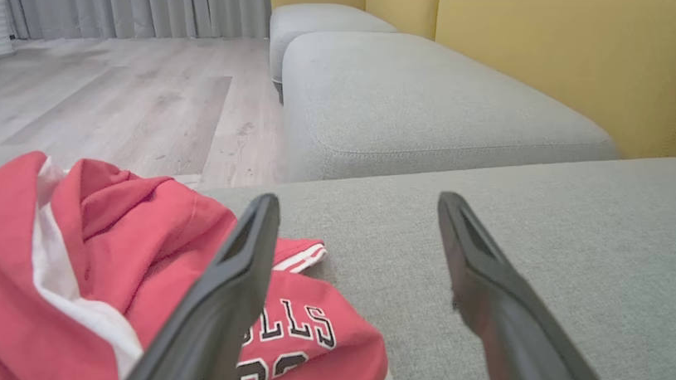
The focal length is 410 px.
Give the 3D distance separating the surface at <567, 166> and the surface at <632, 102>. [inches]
13.7 inches.
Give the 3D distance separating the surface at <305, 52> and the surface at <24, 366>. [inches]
44.6 inches.
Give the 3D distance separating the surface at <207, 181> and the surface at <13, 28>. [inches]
122.4 inches.
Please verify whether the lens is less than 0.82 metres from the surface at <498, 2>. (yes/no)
No.
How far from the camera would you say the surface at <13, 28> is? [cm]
310.6 centimetres.
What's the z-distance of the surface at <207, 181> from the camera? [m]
1.194 metres.
